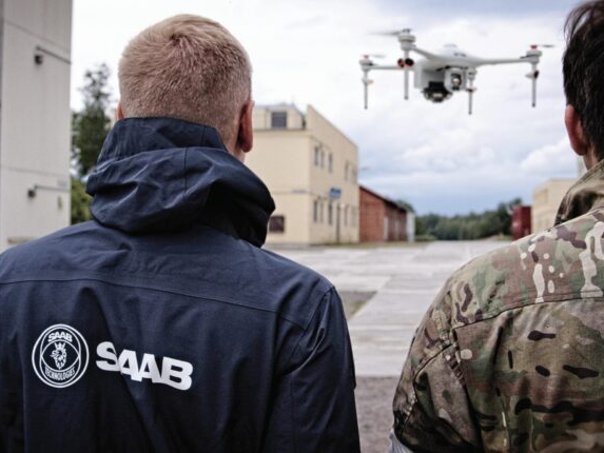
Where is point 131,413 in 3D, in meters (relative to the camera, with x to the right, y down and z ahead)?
(-0.37, 0.41, 1.62)

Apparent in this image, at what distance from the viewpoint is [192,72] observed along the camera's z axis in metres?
1.73

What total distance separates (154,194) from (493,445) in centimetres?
95

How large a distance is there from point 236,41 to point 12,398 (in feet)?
3.28

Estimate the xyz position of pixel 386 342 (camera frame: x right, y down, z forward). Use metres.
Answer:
(1.22, 1.69, 10.88)

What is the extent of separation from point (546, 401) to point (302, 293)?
1.91 feet

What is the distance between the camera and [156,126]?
1.73 meters

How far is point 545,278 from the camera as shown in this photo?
1.68 m

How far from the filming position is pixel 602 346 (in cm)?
161

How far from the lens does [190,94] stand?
1742 mm

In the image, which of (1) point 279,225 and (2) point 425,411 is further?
(1) point 279,225

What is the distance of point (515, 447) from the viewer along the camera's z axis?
167 centimetres

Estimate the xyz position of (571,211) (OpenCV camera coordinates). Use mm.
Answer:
(627, -36, 1752)

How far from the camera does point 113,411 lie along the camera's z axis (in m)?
1.63

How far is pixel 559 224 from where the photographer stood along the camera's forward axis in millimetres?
1747

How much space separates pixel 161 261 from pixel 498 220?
7451 centimetres

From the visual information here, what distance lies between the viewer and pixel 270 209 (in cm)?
184

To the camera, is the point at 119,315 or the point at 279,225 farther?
the point at 279,225

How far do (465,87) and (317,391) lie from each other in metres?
20.0

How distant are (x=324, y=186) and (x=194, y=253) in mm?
47414

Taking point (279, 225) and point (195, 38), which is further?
point (279, 225)
